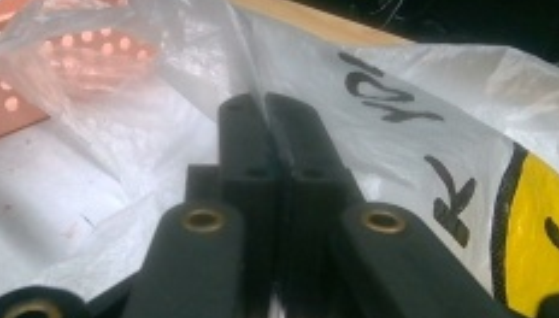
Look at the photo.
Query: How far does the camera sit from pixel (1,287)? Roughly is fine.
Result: 9in
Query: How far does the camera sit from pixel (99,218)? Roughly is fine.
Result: 11in
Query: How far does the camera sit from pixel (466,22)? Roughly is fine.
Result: 73in
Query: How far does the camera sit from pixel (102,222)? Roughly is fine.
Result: 11in
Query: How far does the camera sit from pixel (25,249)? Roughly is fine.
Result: 10in
